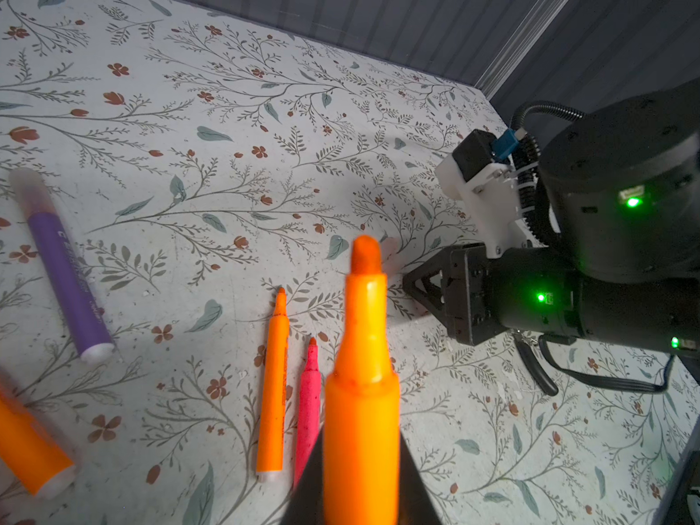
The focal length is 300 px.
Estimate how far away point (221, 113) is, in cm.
31.3
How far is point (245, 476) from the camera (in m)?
0.181
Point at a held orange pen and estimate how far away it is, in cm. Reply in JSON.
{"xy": [362, 415], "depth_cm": 5.6}
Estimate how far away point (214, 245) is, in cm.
24.1
